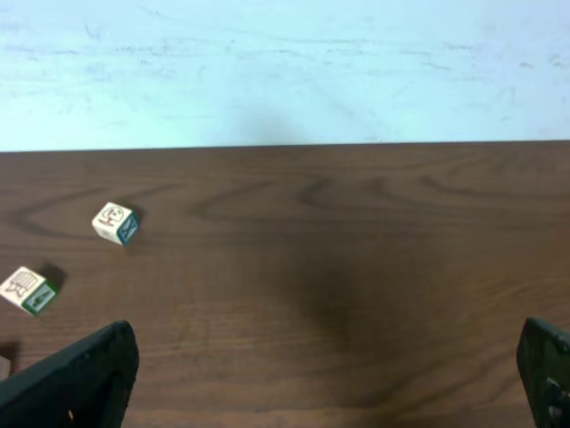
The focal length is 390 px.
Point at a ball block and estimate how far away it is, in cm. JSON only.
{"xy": [26, 289], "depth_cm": 35.7}
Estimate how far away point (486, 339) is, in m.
0.40
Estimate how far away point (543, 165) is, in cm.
56.8
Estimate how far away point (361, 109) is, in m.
0.51
